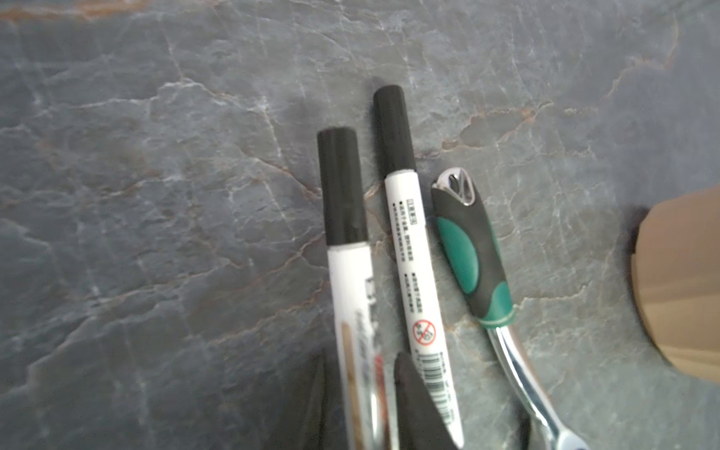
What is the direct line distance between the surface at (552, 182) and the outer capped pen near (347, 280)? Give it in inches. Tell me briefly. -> approx 5.7 inches
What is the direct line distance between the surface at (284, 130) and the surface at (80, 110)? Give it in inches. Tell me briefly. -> approx 2.4 inches
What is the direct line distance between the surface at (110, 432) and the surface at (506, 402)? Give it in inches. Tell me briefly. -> approx 5.9 inches
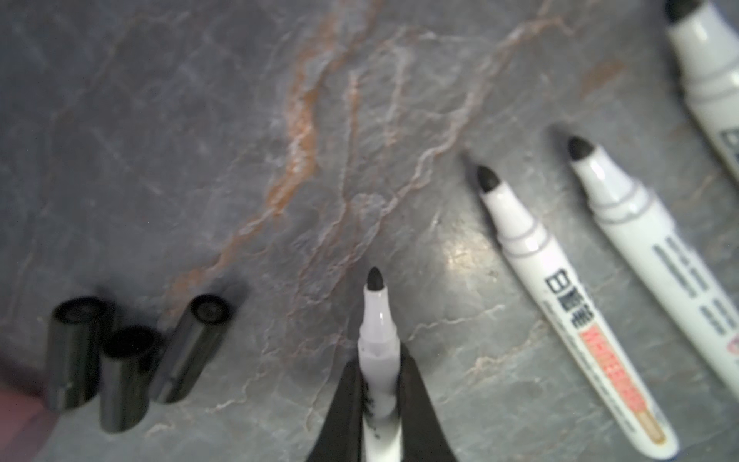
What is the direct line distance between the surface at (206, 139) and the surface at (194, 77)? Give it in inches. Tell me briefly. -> approx 0.6 inches
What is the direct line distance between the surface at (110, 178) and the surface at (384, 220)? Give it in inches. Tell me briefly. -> approx 3.2 inches
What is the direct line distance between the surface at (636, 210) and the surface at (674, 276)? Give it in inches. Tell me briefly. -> approx 0.9 inches
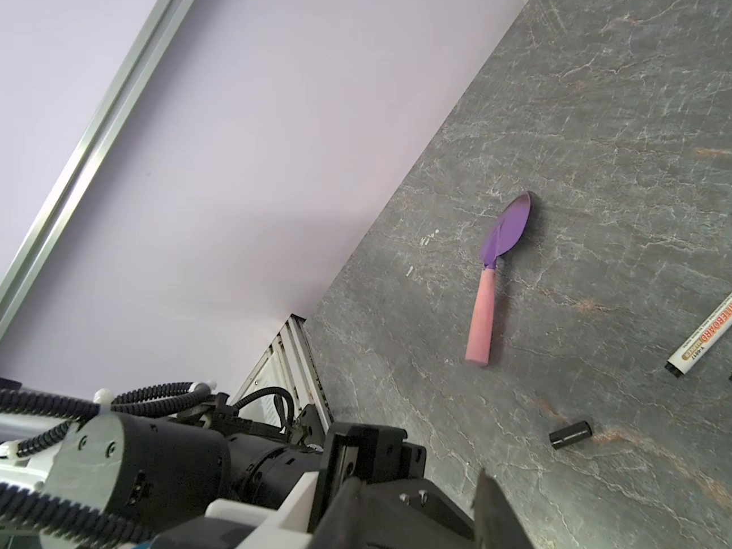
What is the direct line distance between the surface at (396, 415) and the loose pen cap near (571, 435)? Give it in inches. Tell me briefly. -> approx 8.9 inches
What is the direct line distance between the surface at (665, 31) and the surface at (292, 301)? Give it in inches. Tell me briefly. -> approx 26.2 inches
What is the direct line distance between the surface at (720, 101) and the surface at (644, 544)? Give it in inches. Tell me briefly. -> approx 14.4 inches
